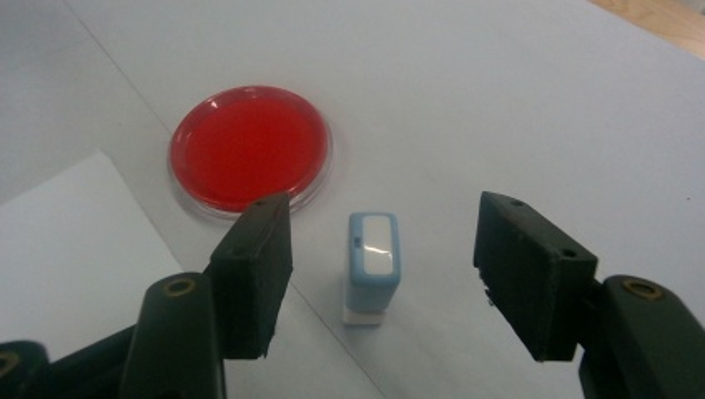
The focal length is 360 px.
Q1. Which one is farther, camera-wise: the surface at (599, 245) or the surface at (394, 253)?
A1. surface at (599, 245)

Q2. Depth of the surface at (569, 313) from the viewer, in mm?
A2. 70

Q3. Roughly how far is the surface at (394, 253) from the surface at (509, 122) in the actual scene, in mm?
A3. 144

Q4. What distance is the surface at (37, 87) from the camera at, in mm?
A4. 210

Q5. Estimate how far from the lens the surface at (694, 253) is. In mm, please.
A5. 169

